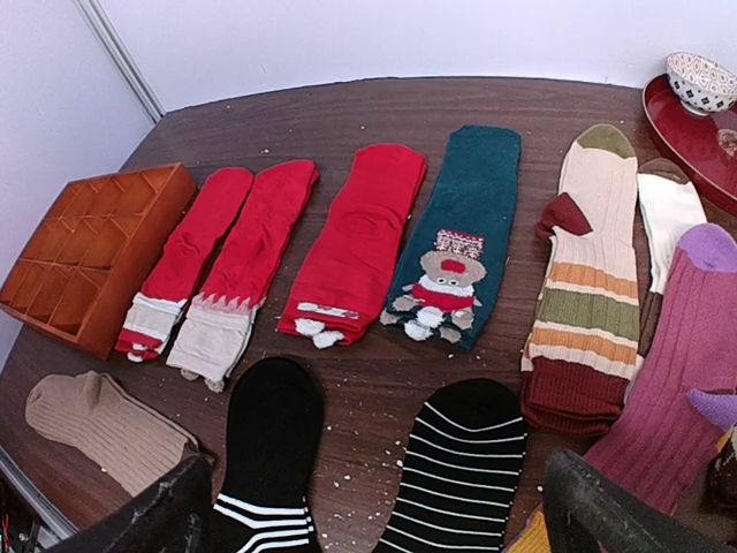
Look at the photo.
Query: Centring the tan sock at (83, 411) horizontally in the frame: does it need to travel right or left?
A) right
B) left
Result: A
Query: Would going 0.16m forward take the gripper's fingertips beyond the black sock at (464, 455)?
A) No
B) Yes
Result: B
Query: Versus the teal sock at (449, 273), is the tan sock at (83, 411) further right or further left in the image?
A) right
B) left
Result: B
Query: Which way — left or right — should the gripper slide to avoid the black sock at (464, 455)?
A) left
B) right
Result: A
